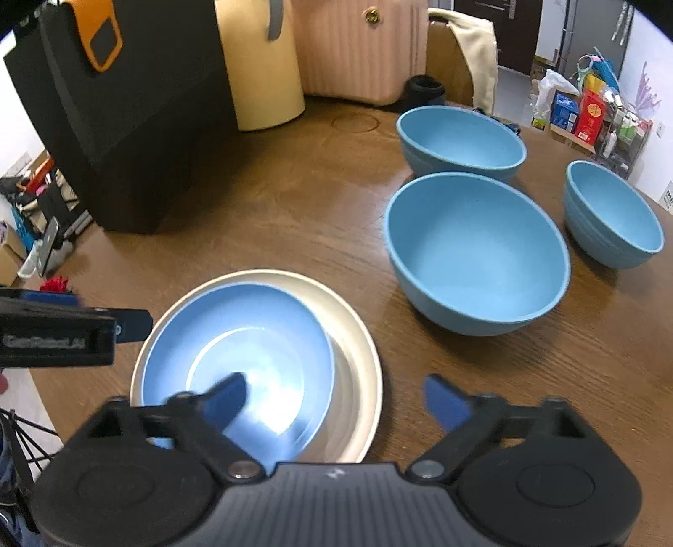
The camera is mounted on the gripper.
Query: Need depth of the tall black box at 113,105 from the camera. In mm, please.
Result: 217 mm.
Query: Where along the depth axis is the blue plate at 235,337, counting from the camera in mm?
Result: 236 mm.
Query: From the camera, how far is the larger cream plate at 357,349 in mm?
Result: 226 mm.
Query: So is the cream cylinder at 260,63 further from the camera than 770 mm, would you say? Write 1 for yes and 0 for no.
Result: 0
Query: When you look at this photo, can you tell me which of the two, pixel 547,241 or pixel 451,263, is positioned farther away from the camera that took it?
Result: Pixel 451,263.
